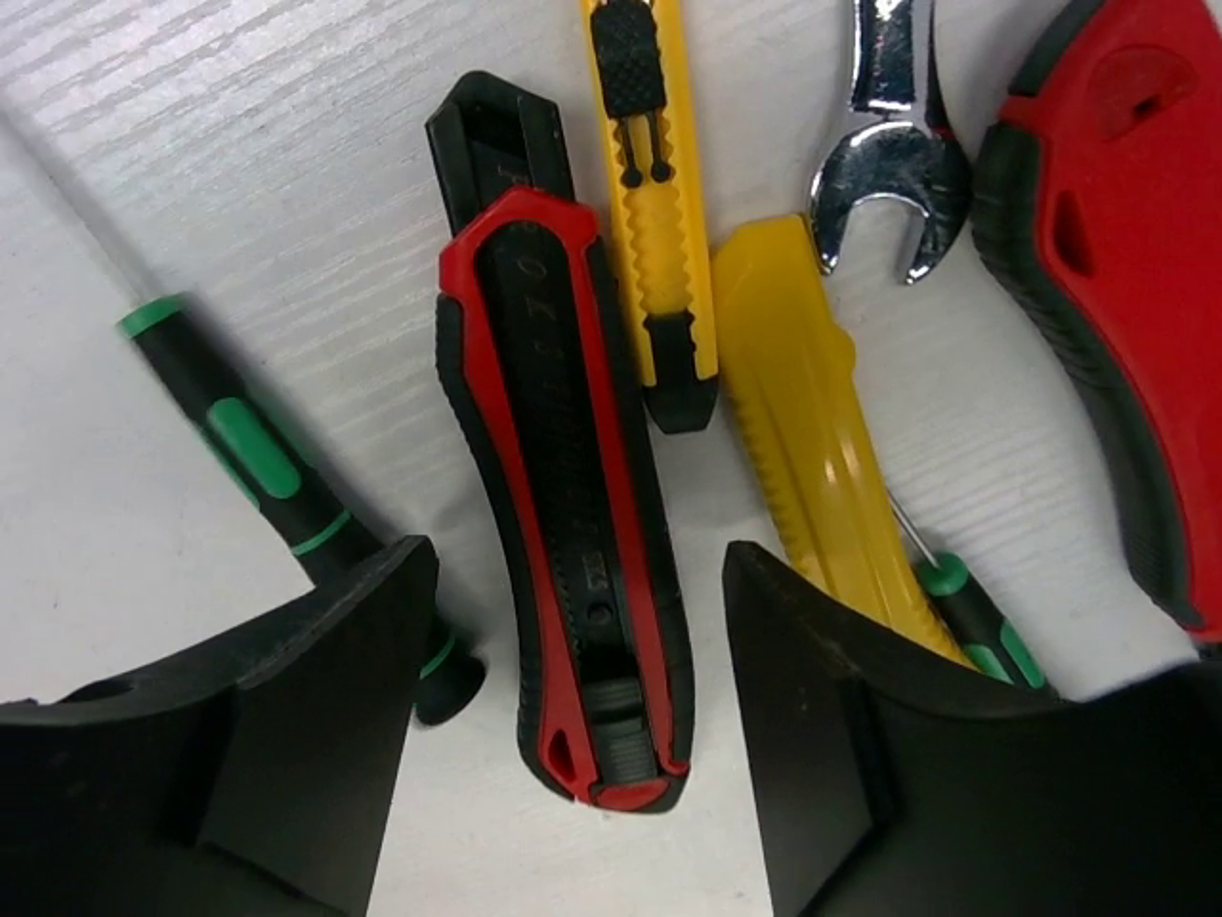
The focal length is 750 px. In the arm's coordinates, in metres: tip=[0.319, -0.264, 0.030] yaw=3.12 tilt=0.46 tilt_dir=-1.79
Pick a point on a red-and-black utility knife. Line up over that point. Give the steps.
Red-and-black utility knife: at (564, 537)
Going straight down, the gripper lands at: (575, 555)
Error right in the image ≈ -0.002 m
Error up in the image ≈ 0.008 m
Image right, in the arm's axes = (cos(yaw), sin(yaw)) = (cos(3.12), sin(3.12)) = (-1.000, 0.022)
Image up, in the arm's axes = (-sin(yaw), cos(yaw)) = (-0.022, -1.000)
Move = error right · image right + error up · image up = -0.002 · (-1.000, 0.022) + 0.008 · (-0.022, -1.000) = (0.002, -0.008) m
New position = tip + move = (0.319, -0.264) + (0.002, -0.008) = (0.321, -0.272) m
Length of the move = √(0.002² + (-0.008)²) = 0.008 m
Lined up already (within 0.02 m)? 0.008 < 0.02, so yes
